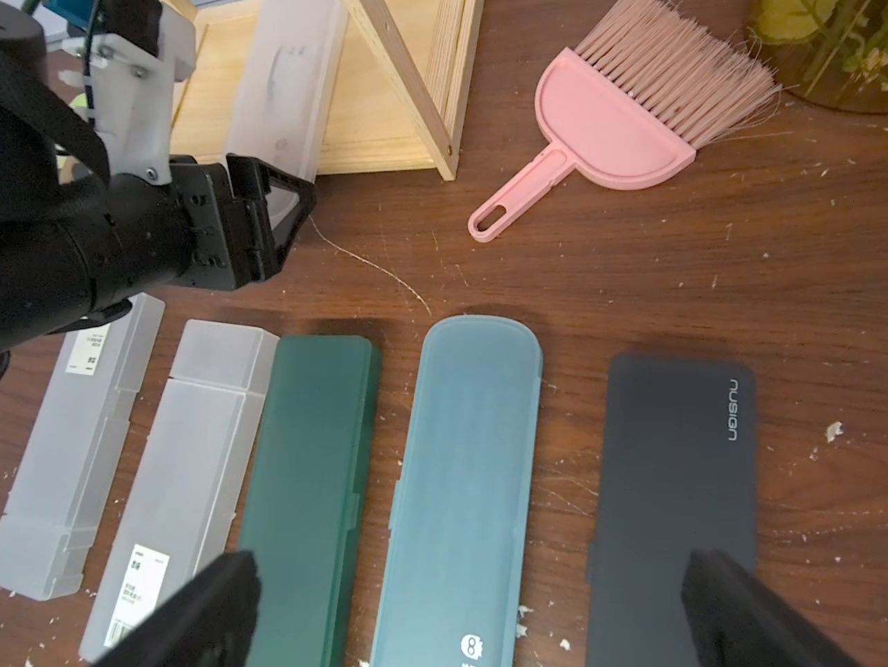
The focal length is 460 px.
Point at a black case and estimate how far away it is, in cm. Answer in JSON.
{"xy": [676, 505], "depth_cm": 22.1}
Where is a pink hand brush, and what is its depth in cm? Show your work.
Pixel: (654, 88)
Opposite edges: (490, 240), (709, 34)
Size in pixels = √((709 - 490)² + (240 - 34)²) = 301 px
Real size ≈ 19.4 cm
Depth = focal length · real size / size in pixels = 460 · 19.4 / 301 = 29.6 cm
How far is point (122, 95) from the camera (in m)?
0.239
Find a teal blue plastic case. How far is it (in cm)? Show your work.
Pixel: (442, 646)
Opposite edges: (391, 517), (525, 532)
Size in pixels = √((525 - 391)² + (532 - 517)²) = 135 px
Real size ≈ 7.7 cm
Depth = focal length · real size / size in pixels = 460 · 7.7 / 135 = 26.2 cm
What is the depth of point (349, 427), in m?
0.290
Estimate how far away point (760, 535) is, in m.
0.225
